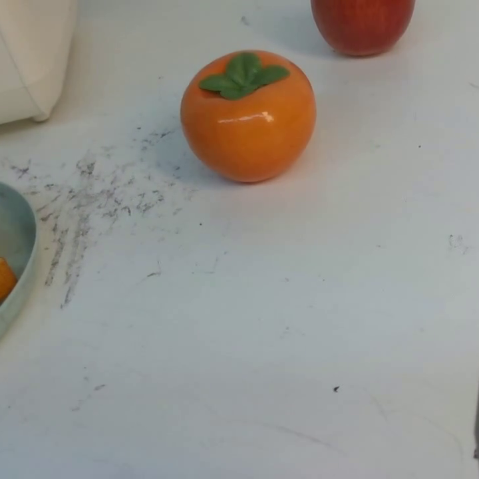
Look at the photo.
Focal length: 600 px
Estimate the orange toy fruit's real width, not how big it looks in the image. [metres] Roughly is fine. Return JSON.
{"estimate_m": 0.08}
How far does the orange toy fruit lie from the point of view of this shot? [metres] Roughly is fine. Return JSON.
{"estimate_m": 0.34}
